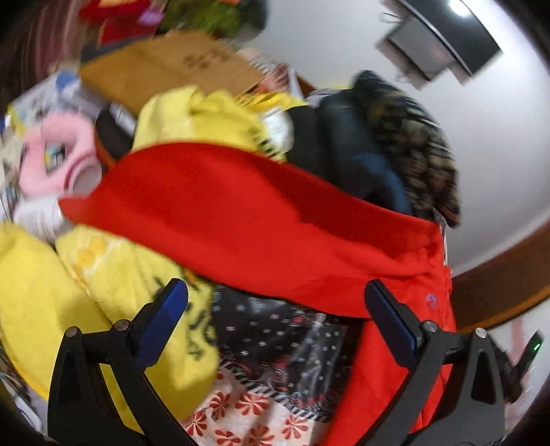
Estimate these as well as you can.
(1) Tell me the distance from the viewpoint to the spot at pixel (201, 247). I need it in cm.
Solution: 18.3 centimeters.
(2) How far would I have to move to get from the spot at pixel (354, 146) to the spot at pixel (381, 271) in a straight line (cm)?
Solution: 17.2 centimeters.
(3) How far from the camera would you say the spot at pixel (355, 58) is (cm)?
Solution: 101.7 centimeters.
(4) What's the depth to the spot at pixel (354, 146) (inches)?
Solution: 8.0 inches.
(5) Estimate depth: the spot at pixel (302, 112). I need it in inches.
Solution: 12.3 inches.
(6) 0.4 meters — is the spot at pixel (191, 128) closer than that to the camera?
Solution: Yep.
